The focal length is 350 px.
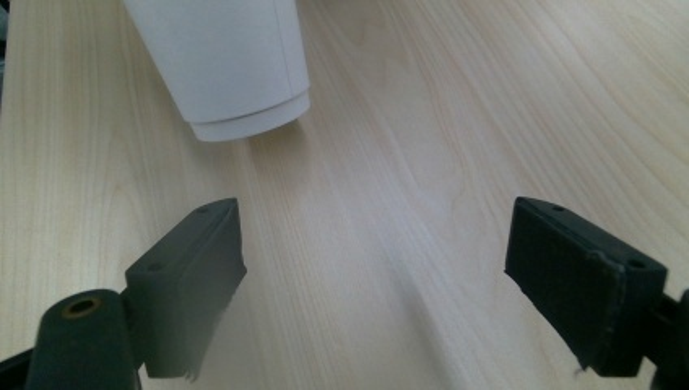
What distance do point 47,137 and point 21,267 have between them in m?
0.08

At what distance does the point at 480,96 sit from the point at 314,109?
104 mm

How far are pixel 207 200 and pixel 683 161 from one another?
10.47 inches

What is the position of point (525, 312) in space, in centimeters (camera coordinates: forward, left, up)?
(16.7, -8.6, -5.6)

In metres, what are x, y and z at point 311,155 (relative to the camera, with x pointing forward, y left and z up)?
(0.206, 0.019, 0.023)

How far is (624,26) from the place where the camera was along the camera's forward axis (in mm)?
239

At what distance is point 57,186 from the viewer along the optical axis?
203mm

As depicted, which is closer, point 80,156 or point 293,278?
point 293,278

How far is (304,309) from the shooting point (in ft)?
0.56

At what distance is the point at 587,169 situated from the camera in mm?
196

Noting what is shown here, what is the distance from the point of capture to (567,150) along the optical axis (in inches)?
7.93

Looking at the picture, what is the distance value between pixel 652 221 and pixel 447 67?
14.3 cm

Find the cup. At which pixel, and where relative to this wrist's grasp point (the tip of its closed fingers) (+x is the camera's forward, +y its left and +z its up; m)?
(223, 65), offset (0.040, 0.061, 0.062)

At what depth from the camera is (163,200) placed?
0.20 m

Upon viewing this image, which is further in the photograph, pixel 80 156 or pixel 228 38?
pixel 80 156

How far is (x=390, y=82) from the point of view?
0.23 meters

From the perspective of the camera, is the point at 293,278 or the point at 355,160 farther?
the point at 355,160

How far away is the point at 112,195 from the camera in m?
0.20
